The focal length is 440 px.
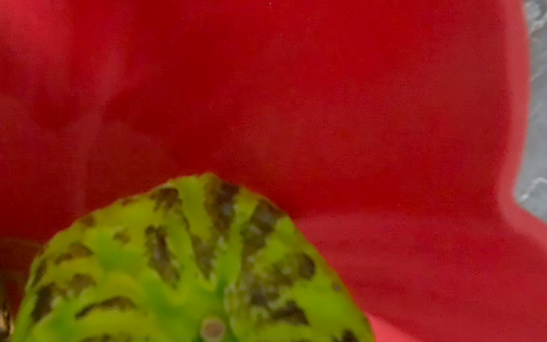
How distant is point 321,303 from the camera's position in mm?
79

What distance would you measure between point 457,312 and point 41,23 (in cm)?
10.2

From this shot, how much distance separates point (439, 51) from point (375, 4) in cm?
1.2

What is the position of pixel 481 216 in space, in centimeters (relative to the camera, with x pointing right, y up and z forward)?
(3.4, -0.7, 8.2)

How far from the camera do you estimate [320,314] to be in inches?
3.05

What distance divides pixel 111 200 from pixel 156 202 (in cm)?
3.6

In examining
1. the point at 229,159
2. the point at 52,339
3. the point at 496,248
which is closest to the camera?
the point at 52,339

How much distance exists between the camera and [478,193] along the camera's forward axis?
8.1 centimetres

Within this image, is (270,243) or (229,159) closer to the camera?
(270,243)

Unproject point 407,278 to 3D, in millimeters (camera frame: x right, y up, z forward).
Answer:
(27, -21, 99)

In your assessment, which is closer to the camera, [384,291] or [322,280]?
[322,280]

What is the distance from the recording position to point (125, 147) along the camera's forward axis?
10.6 cm

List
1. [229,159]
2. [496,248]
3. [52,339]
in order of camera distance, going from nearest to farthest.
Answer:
1. [52,339]
2. [496,248]
3. [229,159]

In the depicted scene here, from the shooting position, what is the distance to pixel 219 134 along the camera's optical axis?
0.338 feet

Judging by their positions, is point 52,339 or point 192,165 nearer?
point 52,339

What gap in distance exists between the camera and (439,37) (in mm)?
72

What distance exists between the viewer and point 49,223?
108mm

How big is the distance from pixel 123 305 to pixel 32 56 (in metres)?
0.058

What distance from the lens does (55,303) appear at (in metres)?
0.066

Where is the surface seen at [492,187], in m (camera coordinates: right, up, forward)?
(0.034, -0.002, 0.078)

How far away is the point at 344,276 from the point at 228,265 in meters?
0.040

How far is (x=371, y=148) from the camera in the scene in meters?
0.088

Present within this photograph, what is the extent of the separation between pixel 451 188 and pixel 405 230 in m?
0.014
